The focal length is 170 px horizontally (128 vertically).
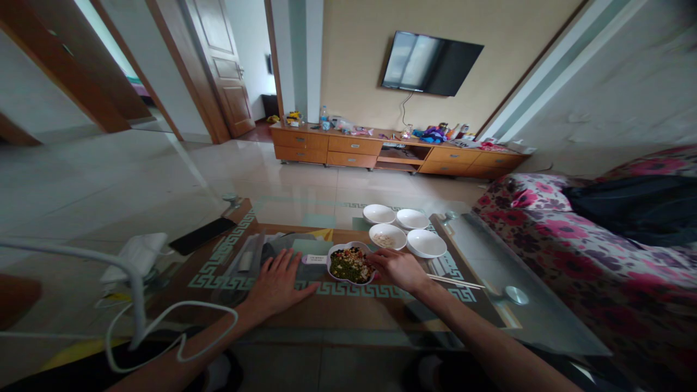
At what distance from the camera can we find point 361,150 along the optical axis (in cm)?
169.9

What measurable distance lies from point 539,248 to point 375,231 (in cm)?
99.1

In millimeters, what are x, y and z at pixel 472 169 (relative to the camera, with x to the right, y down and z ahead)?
(1464, -415, 1958)

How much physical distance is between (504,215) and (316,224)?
119.2cm

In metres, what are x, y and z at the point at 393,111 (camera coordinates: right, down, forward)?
(0.528, -1.249, 1.878)

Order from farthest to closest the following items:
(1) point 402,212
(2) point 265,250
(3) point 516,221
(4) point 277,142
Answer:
(4) point 277,142 > (3) point 516,221 > (2) point 265,250 > (1) point 402,212

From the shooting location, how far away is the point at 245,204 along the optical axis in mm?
786

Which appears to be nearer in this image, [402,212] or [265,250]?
[402,212]

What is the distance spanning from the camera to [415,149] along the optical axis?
2.196m

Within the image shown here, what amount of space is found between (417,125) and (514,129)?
1.133 m

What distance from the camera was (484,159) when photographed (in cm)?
185.6

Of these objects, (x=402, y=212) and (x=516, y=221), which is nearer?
(x=402, y=212)

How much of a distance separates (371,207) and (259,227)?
2.381 ft

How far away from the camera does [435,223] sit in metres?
0.817

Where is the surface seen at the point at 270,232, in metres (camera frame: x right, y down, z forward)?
(-0.410, 0.264, 0.933)

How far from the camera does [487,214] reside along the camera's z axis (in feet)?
3.962

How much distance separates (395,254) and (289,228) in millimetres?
709

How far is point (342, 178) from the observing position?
75.56 inches

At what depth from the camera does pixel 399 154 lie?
6.844 feet

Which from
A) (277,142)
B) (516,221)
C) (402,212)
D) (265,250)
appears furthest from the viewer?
(277,142)

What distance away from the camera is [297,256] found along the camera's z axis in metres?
0.463

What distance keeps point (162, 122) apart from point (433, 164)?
14.405 ft

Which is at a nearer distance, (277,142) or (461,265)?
(461,265)
